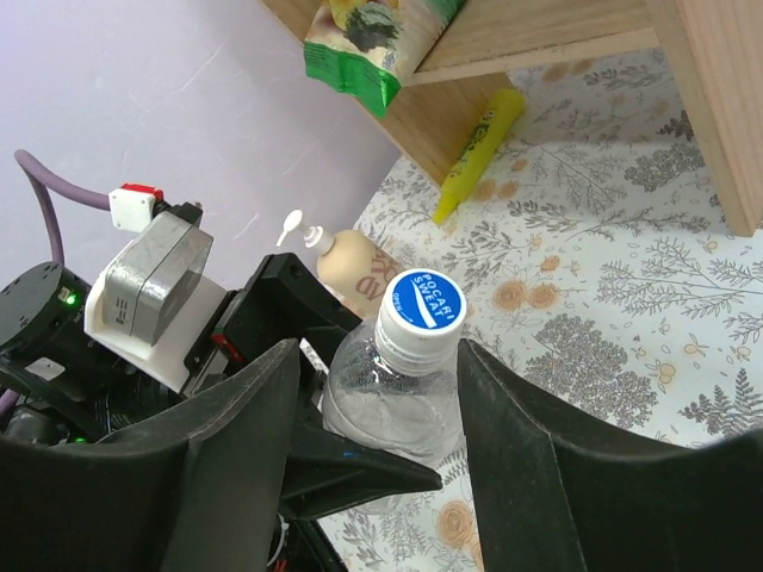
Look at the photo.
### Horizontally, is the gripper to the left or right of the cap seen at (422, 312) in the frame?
left

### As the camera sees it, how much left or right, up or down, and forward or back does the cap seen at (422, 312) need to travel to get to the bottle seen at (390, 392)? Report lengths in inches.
left 0.4 in, down 1.3 in and forward 1.2 in

